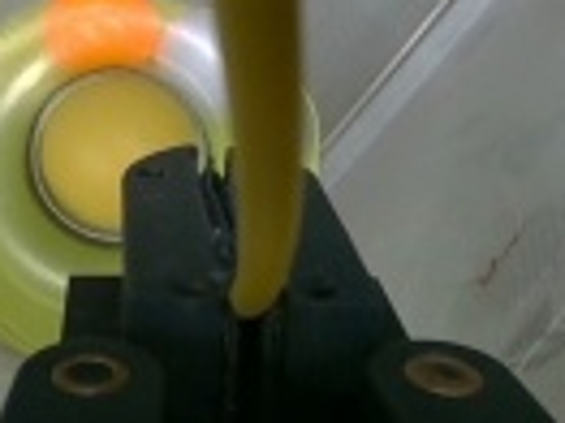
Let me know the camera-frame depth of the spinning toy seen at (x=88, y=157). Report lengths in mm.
176 millimetres

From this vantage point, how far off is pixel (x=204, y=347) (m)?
0.084 metres

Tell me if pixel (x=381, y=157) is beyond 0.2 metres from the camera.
yes

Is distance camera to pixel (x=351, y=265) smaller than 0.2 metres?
yes

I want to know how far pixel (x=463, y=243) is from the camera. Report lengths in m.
0.203 metres

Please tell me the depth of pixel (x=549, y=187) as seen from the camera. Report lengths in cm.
18.8 centimetres

